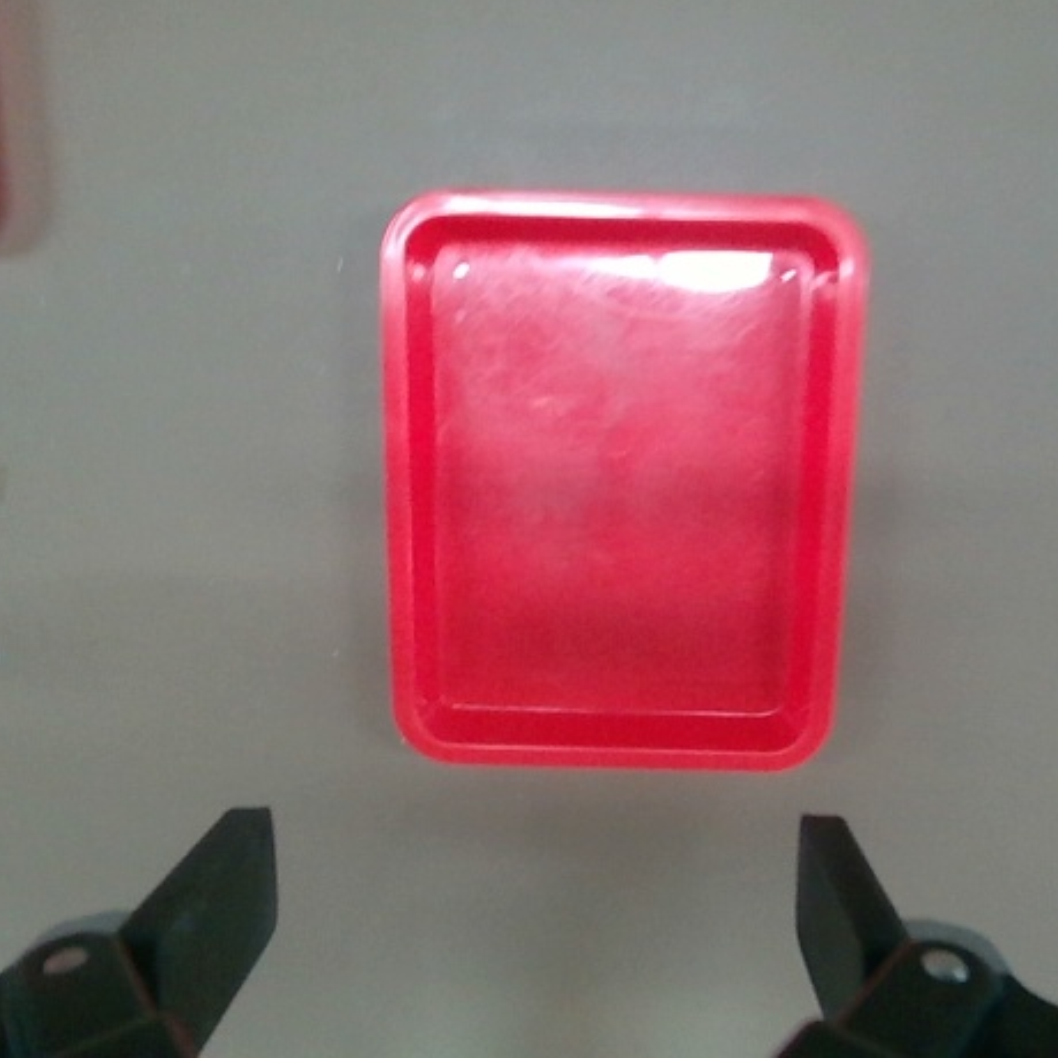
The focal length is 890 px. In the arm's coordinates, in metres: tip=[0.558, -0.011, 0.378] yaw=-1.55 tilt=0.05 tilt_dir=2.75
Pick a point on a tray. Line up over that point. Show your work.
Tray: pixel (624, 484)
Going straight down, the gripper lands at: (592, 507)
Gap right in the picture ≈ 0.020 m
Gap up in the picture ≈ 0.014 m
Picture right, in the arm's axes = (cos(yaw), sin(yaw)) = (cos(-1.55), sin(-1.55)) = (0.021, -1.000)
Picture up, in the arm's axes = (-sin(yaw), cos(yaw)) = (1.000, 0.021)
Move = gap right * picture right + gap up * picture up = 0.020 * (0.021, -1.000) + 0.014 * (1.000, 0.021) = (0.014, -0.020) m
New position = tip + move = (0.558, -0.011) + (0.014, -0.020) = (0.572, -0.031) m
Distance to move = sqrt(0.014^2 + (-0.020)^2) = 0.024 m
Lined up before moving (within 0.02 m)? 0.024 >= 0.02, so no
